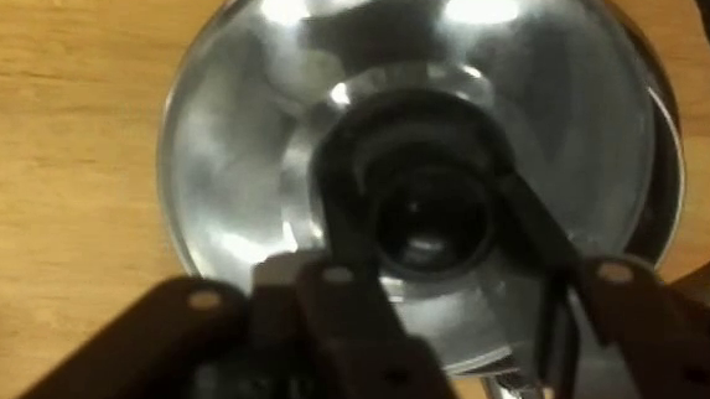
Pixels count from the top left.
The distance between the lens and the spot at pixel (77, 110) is 27.8 cm.
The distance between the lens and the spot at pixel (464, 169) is 15.9 cm.
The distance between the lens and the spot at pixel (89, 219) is 29.8 cm.
